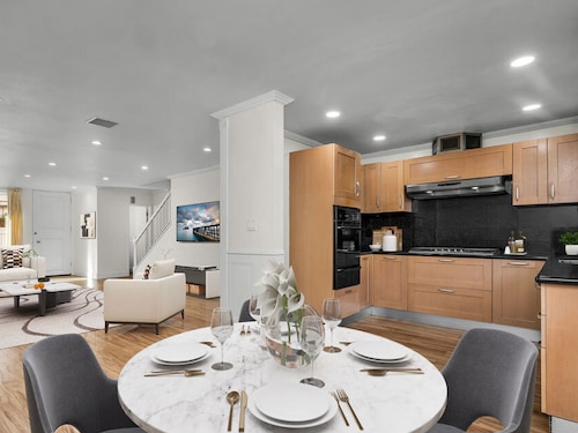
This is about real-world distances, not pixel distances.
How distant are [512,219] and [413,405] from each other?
4221 millimetres

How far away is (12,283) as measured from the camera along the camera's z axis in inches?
212

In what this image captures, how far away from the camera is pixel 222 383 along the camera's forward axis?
105 centimetres

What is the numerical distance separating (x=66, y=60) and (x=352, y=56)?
2099 mm

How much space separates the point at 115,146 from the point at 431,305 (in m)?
4.76

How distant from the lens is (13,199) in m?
8.58

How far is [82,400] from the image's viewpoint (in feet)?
4.05

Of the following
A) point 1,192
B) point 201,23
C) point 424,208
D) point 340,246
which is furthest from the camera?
point 1,192

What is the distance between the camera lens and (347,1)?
6.54 feet

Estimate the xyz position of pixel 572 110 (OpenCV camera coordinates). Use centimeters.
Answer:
(289, -109, 384)

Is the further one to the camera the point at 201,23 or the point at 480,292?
the point at 480,292

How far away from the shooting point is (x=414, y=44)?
248cm

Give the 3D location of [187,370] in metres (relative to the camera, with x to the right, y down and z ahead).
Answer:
(-0.34, 0.51, 1.14)

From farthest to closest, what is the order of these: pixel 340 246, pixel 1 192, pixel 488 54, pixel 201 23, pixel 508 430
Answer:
pixel 1 192
pixel 340 246
pixel 488 54
pixel 201 23
pixel 508 430

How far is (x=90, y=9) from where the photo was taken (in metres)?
1.93

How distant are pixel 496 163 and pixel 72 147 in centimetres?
558

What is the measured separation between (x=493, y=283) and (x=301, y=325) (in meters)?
3.65

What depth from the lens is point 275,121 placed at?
129 inches

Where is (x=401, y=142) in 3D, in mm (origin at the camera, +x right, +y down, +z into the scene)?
(1532, -1018, 4970)

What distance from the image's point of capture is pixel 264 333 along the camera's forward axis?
122 centimetres

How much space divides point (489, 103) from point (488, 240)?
1802 mm

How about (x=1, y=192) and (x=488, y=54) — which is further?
(x=1, y=192)

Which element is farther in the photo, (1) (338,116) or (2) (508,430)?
(1) (338,116)
